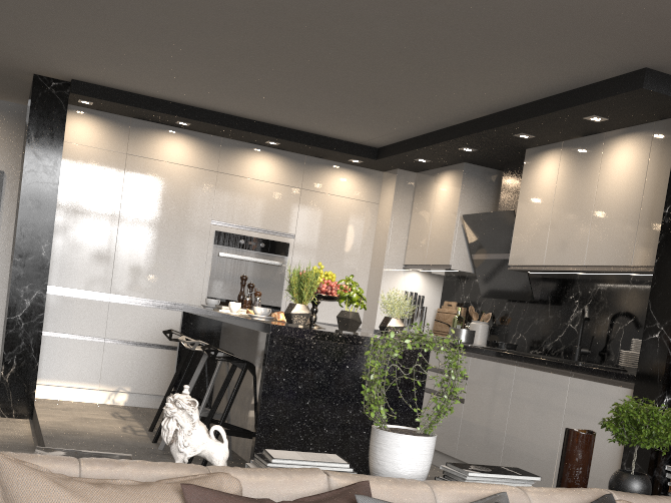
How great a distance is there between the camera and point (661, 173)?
4836 millimetres

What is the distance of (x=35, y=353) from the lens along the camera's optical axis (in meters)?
6.62

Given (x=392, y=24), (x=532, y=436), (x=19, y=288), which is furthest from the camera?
(x=19, y=288)

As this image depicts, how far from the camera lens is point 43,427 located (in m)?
5.68

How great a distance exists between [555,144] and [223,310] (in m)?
2.41

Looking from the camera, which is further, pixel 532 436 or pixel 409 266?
pixel 409 266

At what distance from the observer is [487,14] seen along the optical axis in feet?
13.3

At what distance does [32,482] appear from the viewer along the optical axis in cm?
189

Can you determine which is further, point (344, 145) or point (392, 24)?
point (344, 145)

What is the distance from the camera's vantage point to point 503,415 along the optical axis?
552 cm

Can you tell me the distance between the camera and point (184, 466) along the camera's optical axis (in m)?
2.23

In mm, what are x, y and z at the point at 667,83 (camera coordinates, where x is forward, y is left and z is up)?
(4465, -1645, 819)

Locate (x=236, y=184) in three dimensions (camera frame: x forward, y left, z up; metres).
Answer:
(7.54, 0.82, 0.54)

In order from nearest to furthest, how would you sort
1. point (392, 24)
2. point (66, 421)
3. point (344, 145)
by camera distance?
1. point (392, 24)
2. point (66, 421)
3. point (344, 145)

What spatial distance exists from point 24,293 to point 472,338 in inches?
132

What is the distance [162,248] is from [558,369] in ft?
11.8

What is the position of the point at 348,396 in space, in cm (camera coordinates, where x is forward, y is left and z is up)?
(448, -6, -75)

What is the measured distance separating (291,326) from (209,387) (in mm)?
953

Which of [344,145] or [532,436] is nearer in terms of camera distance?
[532,436]

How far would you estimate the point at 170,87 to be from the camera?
6.45 m

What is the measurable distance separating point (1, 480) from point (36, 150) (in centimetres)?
513

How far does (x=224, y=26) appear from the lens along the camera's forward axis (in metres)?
4.84

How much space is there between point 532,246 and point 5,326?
13.2ft
